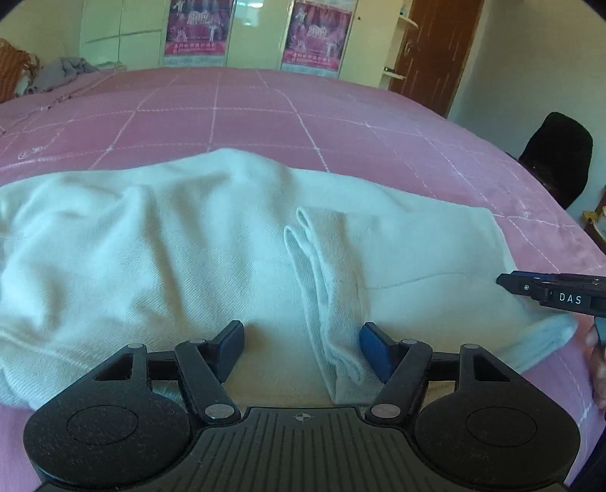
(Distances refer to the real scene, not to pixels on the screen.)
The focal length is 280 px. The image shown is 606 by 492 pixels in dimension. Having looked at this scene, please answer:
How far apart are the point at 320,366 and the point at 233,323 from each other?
0.159 feet

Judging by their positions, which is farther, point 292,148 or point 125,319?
point 292,148

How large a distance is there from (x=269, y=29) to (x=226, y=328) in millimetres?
1875

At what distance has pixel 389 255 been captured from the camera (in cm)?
19.3

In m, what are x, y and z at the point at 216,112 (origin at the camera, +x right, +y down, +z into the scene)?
(-0.151, -0.264, 0.435)

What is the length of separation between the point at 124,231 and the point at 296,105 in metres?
0.490

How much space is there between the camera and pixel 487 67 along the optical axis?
6.092ft

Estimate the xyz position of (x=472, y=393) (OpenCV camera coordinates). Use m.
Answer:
(0.046, 0.036, 0.062)

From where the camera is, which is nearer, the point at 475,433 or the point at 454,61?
the point at 475,433

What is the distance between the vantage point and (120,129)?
1.153ft

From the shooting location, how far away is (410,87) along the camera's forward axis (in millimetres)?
2195

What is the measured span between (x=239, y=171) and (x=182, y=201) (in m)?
0.075

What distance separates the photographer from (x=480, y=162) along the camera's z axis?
1.918ft

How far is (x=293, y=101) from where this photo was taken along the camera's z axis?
562mm

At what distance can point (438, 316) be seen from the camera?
0.545 ft

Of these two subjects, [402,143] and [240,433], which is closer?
[240,433]

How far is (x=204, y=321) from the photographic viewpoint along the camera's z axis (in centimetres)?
14.9
